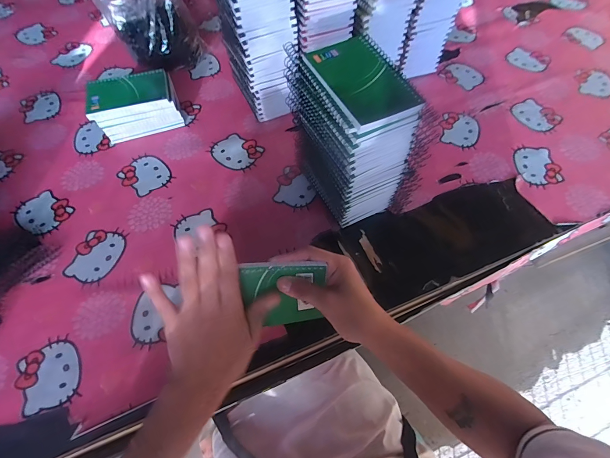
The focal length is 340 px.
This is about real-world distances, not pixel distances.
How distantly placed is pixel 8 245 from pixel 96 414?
0.952 feet

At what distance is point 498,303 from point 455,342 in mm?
281

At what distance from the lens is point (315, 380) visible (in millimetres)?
522

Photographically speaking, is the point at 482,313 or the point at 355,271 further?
the point at 482,313

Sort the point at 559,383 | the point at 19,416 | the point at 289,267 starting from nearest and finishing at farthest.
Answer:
1. the point at 289,267
2. the point at 19,416
3. the point at 559,383

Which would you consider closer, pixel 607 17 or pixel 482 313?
pixel 607 17

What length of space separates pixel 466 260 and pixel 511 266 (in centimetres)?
11.7

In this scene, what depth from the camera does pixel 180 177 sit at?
569mm

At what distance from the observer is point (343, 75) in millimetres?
364

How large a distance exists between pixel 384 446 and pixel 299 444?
125 mm

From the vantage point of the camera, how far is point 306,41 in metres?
0.540

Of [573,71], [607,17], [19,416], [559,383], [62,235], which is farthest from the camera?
[559,383]

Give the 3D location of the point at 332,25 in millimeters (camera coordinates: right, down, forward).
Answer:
(44, -324, 536)

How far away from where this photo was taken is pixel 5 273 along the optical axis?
47.8 centimetres

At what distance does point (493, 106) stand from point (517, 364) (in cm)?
108.3

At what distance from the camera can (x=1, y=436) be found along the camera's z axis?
38.2 centimetres

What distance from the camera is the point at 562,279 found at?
144.8 centimetres

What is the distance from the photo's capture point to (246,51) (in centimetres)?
51.3

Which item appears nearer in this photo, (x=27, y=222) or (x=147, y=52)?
(x=27, y=222)

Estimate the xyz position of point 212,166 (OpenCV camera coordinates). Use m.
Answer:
(-0.159, -0.108, 0.579)

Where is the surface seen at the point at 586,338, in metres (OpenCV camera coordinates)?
(1.121, 0.435, 1.341)

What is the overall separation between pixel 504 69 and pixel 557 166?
10.14 inches

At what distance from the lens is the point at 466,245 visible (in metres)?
0.505
